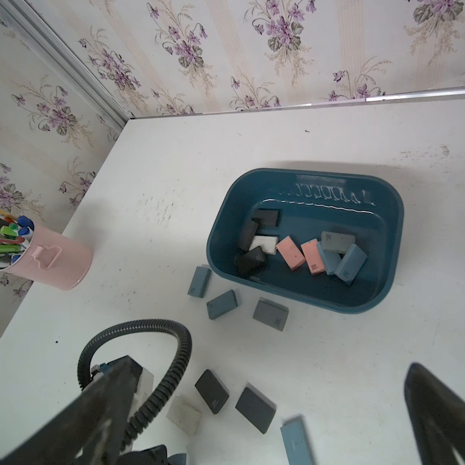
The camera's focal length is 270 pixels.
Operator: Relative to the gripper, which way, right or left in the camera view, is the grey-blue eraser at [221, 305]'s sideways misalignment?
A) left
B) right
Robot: A) left
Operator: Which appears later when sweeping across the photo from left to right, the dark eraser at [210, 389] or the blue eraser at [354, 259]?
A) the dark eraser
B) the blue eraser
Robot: B) the blue eraser
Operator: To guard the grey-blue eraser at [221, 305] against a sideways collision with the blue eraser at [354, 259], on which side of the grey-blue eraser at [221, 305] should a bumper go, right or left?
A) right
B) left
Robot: A) right
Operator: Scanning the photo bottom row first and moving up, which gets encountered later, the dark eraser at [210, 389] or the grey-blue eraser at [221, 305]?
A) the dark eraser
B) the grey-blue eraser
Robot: B) the grey-blue eraser
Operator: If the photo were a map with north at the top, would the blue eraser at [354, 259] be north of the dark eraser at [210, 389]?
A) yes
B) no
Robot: A) yes
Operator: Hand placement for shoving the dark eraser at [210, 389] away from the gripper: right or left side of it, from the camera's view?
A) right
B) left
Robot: A) right
